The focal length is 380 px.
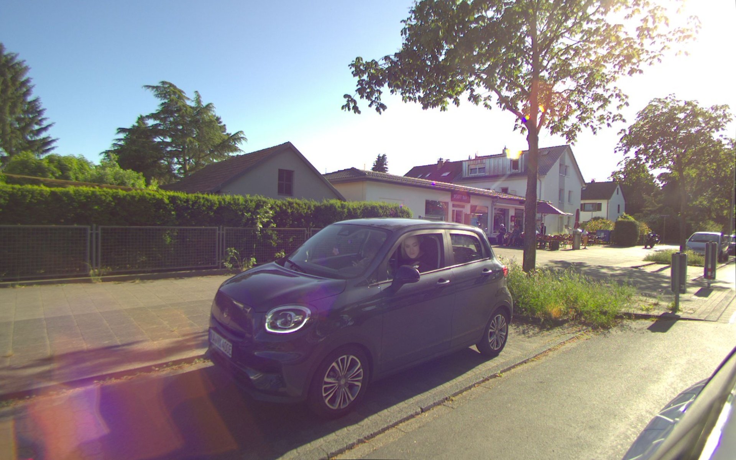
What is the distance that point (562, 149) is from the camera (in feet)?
130

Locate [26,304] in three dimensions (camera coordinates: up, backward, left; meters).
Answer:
(-1.10, -5.51, 4.88)

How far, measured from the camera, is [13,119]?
38.7 m

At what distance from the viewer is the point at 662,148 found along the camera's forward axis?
18.3m

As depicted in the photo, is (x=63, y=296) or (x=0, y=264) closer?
(x=63, y=296)

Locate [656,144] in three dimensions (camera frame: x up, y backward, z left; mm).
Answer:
(4015, -19609, -15102)

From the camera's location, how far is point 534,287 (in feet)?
23.0

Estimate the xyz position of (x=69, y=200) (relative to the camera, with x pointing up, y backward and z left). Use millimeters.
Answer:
(469, -7343, 5675)

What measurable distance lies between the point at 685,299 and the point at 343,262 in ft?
26.3

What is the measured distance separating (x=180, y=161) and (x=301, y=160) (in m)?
33.5

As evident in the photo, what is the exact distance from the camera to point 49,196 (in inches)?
282

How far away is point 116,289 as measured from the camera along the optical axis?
684 cm

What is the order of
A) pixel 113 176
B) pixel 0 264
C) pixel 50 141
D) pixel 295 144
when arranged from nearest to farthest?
pixel 0 264 → pixel 295 144 → pixel 113 176 → pixel 50 141

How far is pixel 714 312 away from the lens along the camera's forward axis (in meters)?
7.06

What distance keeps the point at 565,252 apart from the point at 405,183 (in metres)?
9.24

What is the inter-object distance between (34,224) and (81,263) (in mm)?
1093

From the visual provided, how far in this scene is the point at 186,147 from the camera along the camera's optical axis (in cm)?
4381

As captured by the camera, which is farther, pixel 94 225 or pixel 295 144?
pixel 295 144

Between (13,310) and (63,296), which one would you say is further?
(63,296)

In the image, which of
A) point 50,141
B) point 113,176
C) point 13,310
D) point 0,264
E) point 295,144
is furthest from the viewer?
point 50,141

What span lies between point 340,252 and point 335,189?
12.8 meters

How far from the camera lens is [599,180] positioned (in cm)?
6166

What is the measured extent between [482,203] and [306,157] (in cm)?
1436
